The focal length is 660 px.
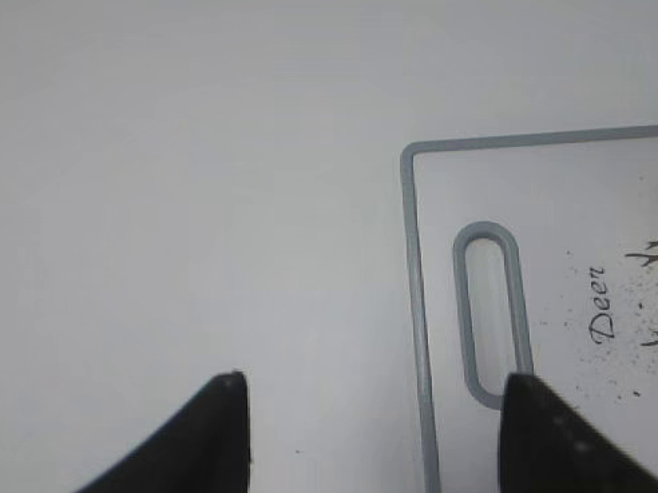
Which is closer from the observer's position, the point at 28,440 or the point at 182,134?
the point at 28,440

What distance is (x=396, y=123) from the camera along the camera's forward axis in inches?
16.78

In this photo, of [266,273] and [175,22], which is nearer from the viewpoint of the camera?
[266,273]

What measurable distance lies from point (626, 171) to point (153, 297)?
0.305 m

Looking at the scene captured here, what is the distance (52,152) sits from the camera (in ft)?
1.426

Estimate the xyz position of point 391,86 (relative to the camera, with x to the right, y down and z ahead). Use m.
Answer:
(0.041, -0.106, 0.433)

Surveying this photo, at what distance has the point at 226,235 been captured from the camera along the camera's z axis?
0.416 metres

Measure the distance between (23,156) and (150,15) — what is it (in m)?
0.126

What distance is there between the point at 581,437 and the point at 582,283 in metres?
0.323

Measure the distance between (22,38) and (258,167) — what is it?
7.29 inches

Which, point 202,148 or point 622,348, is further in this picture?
point 202,148

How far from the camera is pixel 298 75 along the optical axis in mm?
438

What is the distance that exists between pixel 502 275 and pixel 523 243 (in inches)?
0.96

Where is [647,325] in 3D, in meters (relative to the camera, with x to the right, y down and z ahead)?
(0.190, 0.047, 0.386)

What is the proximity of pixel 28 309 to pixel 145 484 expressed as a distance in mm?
367

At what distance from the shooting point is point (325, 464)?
0.382 meters

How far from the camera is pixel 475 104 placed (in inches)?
16.77

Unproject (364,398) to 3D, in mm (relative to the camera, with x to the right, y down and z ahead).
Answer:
(21, 90, 389)

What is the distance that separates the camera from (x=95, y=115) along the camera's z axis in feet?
1.441

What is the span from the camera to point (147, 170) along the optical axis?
42.9 cm

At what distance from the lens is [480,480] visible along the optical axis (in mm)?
373
